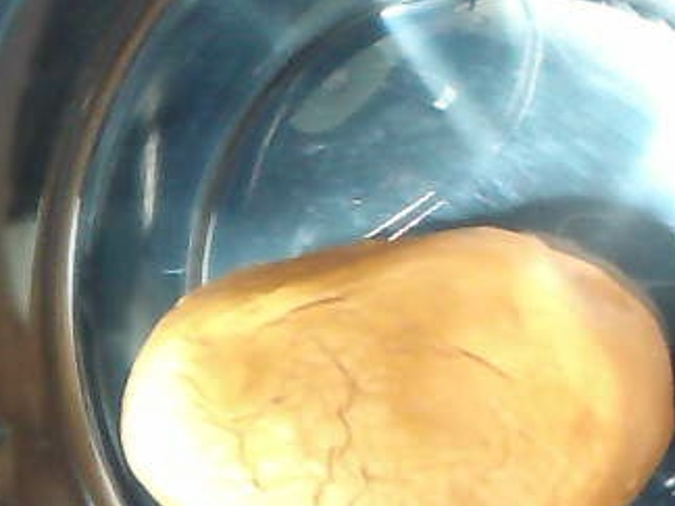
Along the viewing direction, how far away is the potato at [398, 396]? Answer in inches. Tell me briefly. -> The z-distance from the camera to the potato at [398, 396] is 5.1 in.
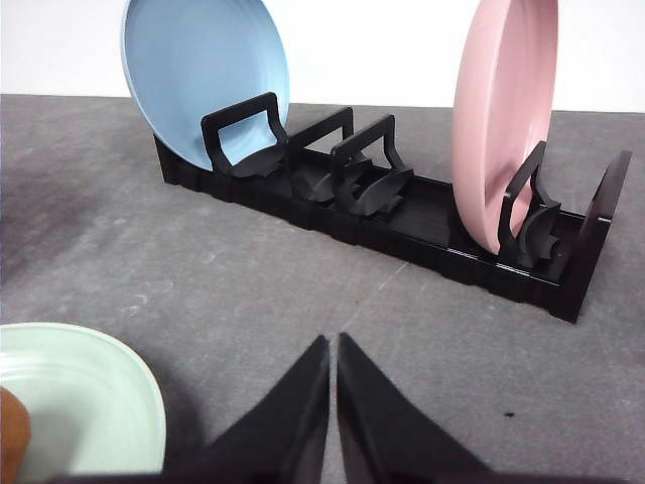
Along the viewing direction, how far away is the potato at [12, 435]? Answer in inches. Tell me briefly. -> The z-distance from the camera to the potato at [12, 435] is 7.8 in.
